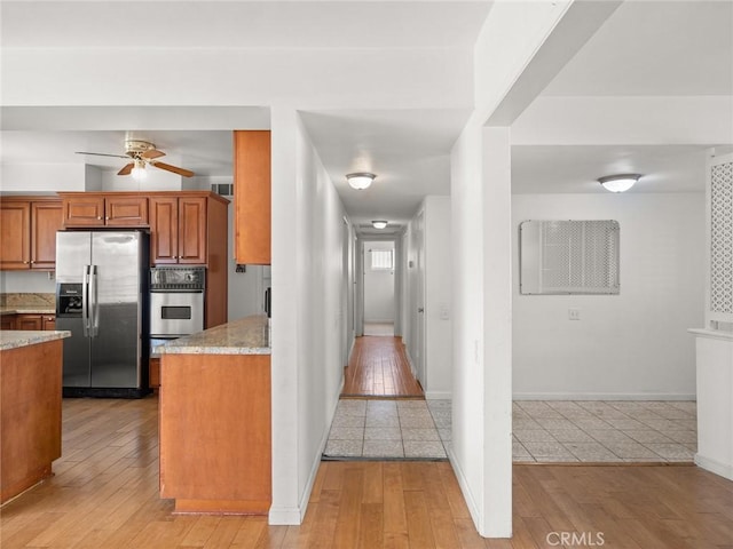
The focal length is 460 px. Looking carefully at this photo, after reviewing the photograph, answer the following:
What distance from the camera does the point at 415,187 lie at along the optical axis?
184 inches

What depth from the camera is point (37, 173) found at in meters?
5.40

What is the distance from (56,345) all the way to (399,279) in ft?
24.8

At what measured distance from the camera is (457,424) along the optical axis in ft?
10.3

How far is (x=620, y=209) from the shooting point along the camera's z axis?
198 inches

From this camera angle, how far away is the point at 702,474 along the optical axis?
316 centimetres

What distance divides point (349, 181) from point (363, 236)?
19.0 ft

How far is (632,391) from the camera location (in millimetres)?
5023

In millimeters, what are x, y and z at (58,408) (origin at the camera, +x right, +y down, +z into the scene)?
(-2116, 926, 3193)

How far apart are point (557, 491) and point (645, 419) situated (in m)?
2.02

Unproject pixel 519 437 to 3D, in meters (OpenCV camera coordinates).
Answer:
(1.27, 1.35, 3.84)

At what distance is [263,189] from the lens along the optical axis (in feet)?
9.20

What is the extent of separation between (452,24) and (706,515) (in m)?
2.99

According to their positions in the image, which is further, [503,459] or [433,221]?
[433,221]

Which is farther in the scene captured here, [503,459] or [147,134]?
[147,134]

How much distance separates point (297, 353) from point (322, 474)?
3.61 ft

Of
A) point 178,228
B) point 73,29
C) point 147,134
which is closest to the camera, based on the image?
point 73,29

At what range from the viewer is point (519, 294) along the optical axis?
5086 millimetres

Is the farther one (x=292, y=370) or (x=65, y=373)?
(x=65, y=373)

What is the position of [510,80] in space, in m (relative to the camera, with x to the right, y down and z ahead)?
(0.59, -0.79, 1.89)

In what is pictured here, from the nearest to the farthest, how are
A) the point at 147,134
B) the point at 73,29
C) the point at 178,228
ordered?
the point at 73,29, the point at 147,134, the point at 178,228

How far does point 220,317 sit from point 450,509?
3771mm

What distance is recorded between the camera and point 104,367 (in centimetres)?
504
